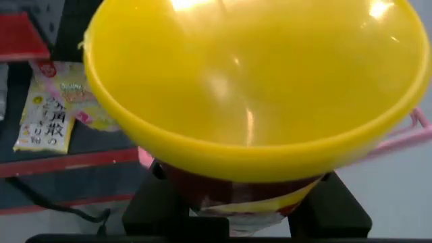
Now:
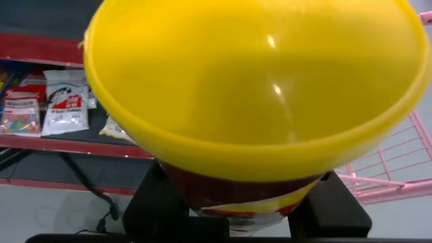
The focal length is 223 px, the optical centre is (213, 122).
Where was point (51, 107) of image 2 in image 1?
out of view
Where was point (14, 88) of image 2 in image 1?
out of view
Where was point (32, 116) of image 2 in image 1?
out of view
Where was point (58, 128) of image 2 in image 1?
out of view
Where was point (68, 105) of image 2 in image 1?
out of view
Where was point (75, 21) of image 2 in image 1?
out of view
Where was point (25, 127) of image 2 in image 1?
out of view
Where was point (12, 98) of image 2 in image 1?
out of view
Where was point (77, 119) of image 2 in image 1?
out of view
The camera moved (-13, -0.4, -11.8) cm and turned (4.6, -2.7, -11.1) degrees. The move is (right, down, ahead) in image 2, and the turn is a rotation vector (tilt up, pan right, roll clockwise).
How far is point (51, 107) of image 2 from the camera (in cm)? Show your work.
Match in image 1: out of view, so can't triangulate
Depth by eye ≈ 70.3 cm
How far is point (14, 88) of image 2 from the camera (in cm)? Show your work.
Match in image 1: out of view, so can't triangulate
Depth by eye ≈ 73.5 cm
